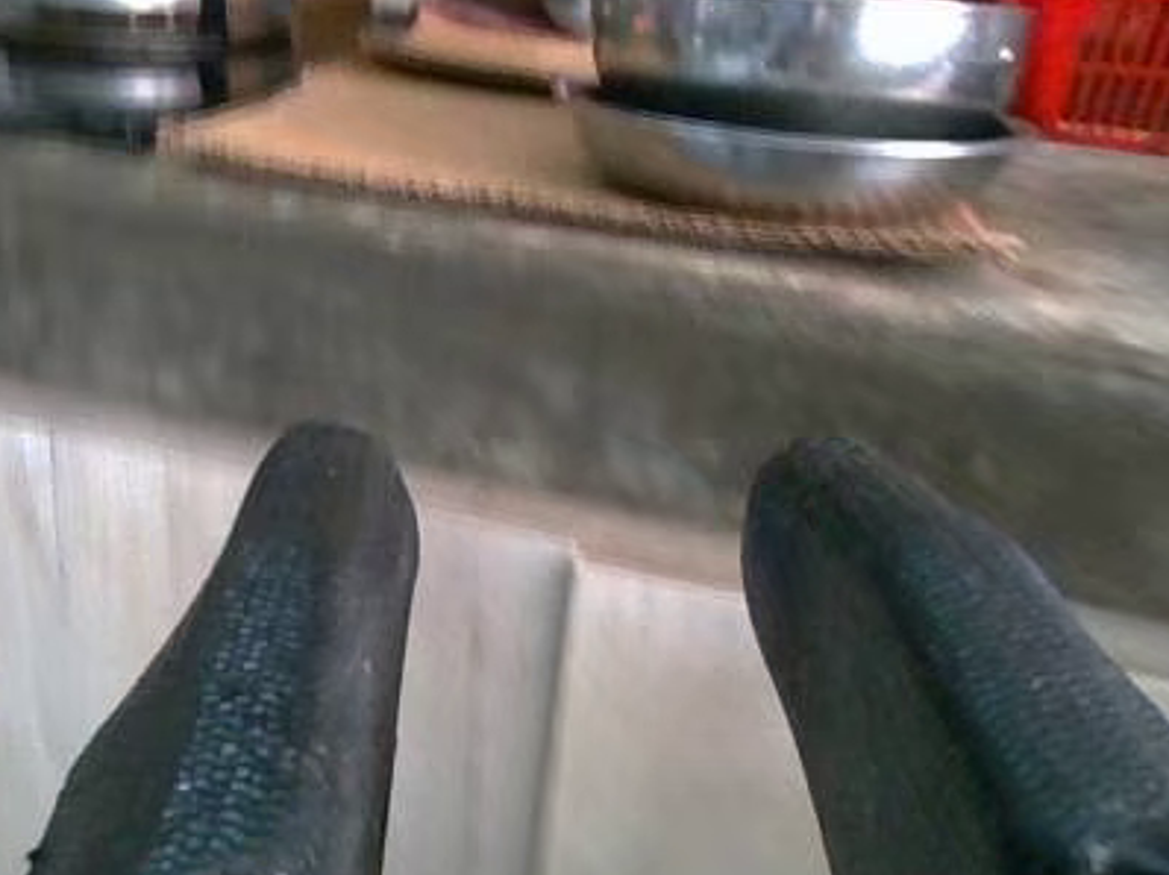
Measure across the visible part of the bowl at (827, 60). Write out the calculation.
Actual span ≈ 14.6 cm
Edges: (593, 43), (1018, 74)
Apparent span = √((1018 - 593)² + (74 - 43)²) = 426 px
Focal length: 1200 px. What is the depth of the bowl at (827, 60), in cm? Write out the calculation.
Distance from the camera = focal length · actual span / apparent span = 1200 · 14.6 / 426 = 41.1 cm
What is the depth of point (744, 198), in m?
0.388
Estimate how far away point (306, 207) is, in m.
0.383
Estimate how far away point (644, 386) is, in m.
0.380
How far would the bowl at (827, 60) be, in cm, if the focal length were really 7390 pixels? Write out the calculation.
Distance from the camera = focal length · actual span / apparent span = 7390 · 14.6 / 426 = 253.3 cm
